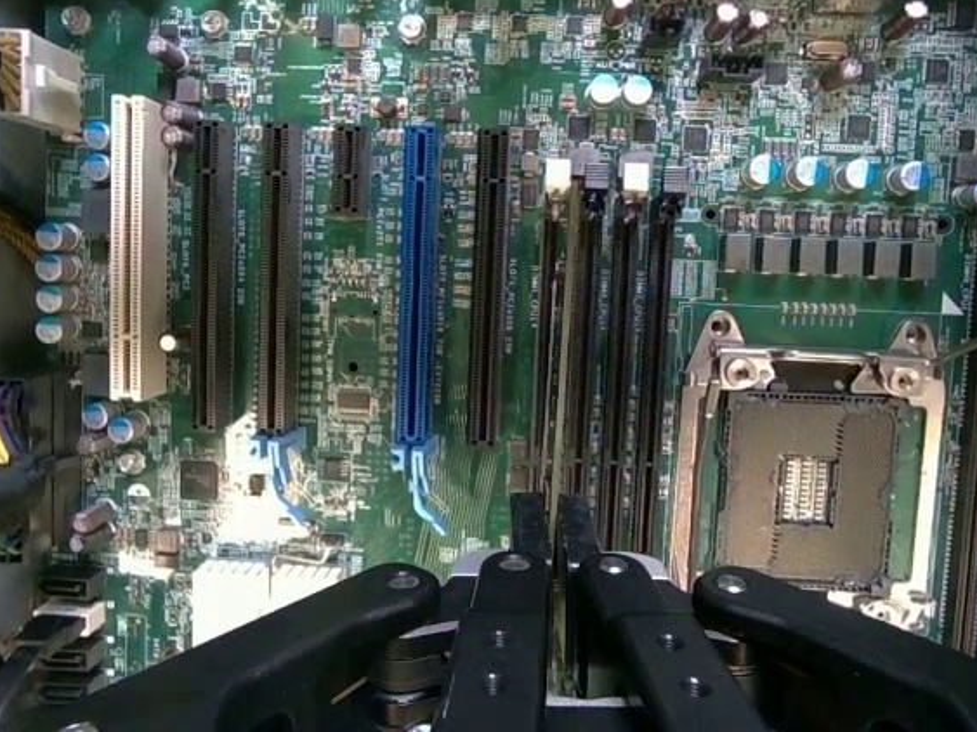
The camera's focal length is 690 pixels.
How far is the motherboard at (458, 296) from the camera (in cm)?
20.6
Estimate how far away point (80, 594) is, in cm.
20.7
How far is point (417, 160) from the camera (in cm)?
19.3
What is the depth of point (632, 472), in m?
0.203
